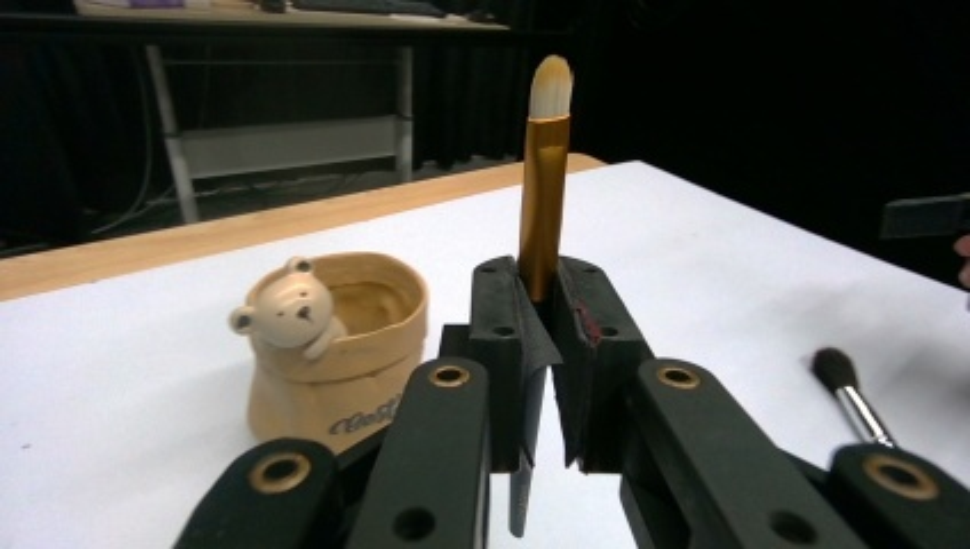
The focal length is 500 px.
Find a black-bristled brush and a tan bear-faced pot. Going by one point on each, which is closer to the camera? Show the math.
Black-bristled brush: at (849, 390), depth ≈ 29.6 cm
Tan bear-faced pot: at (346, 344), depth ≈ 19.3 cm
Depths: 19.3 < 29.6
Closer: tan bear-faced pot
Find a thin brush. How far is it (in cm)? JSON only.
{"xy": [543, 193], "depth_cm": 9.7}
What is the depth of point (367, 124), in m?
1.790
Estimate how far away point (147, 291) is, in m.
0.328
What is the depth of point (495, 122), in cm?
235.7
